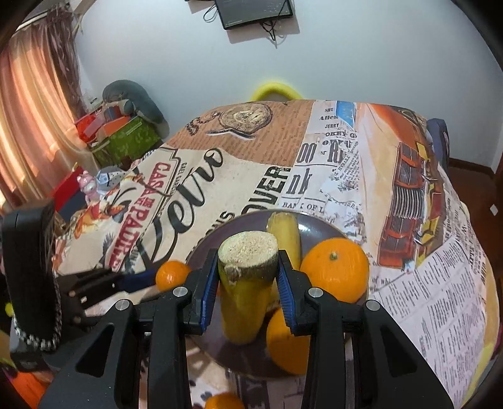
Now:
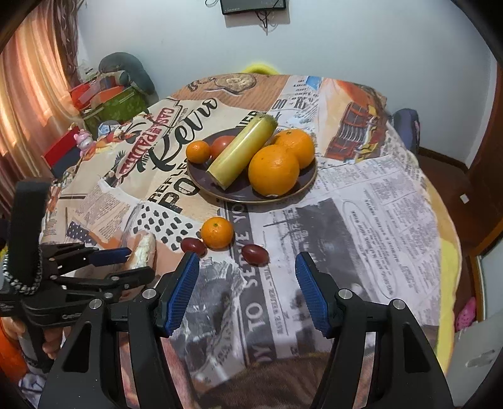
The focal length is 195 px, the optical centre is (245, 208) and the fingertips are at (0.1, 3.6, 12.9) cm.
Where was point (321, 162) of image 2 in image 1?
[373, 278]
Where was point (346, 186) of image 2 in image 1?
[403, 321]
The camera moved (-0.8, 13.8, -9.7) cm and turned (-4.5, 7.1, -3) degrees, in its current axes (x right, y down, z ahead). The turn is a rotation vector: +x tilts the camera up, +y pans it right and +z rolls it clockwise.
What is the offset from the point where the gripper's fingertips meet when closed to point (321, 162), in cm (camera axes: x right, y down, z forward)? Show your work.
Match in image 1: (373, 278)
Lens distortion: too large to triangulate
Depth ≈ 28.2 cm
Right of the camera ≈ 11.8 cm
Down from the camera ≈ -7.1 cm
Offset = (right, down, depth) - fingertips = (11.8, -7.1, 28.2) - (0.1, 3.6, 12.9) = (11.7, -10.7, 15.3) cm
Between the fingers? no
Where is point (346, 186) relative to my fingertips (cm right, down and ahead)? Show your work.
Match in image 1: (403, 321)
Lens distortion: too large to triangulate
Depth ≈ 24.2 cm
Right of the camera ≈ 13.9 cm
Down from the camera ≈ -3.0 cm
Offset = (right, down, depth) - fingertips = (13.9, -3.0, 24.2) - (0.1, 3.6, 12.9) = (13.8, -6.6, 11.3) cm
Between the fingers? no
